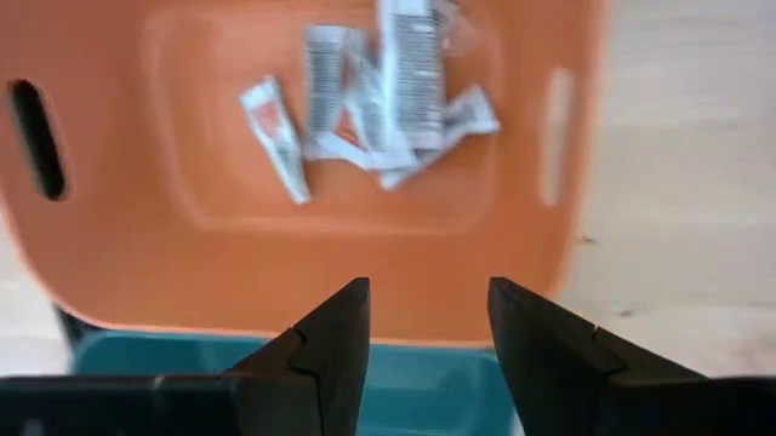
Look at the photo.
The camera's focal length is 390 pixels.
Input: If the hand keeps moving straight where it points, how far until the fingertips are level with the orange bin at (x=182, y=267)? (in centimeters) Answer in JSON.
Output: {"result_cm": 8.0}
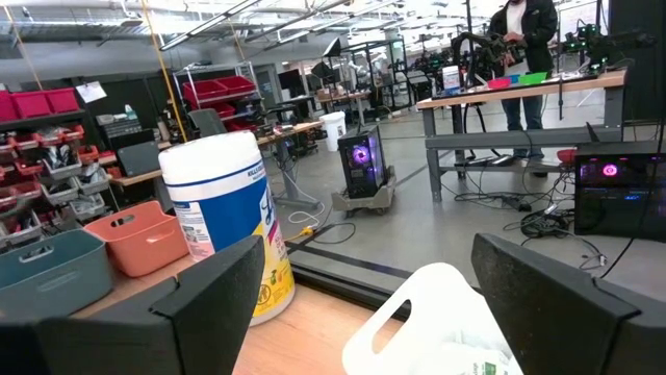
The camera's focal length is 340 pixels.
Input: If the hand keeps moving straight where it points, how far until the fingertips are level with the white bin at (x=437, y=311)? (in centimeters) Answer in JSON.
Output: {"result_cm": 15.2}
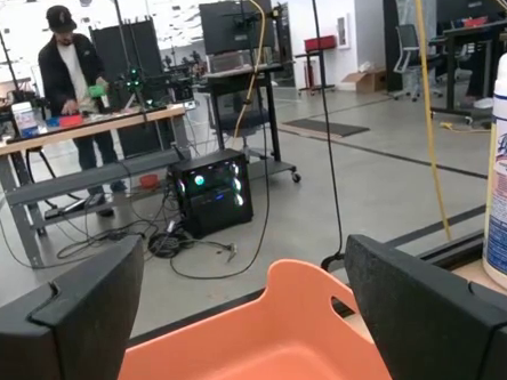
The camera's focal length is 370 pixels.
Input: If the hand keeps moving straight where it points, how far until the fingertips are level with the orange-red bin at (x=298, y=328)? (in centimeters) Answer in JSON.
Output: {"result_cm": 15.2}
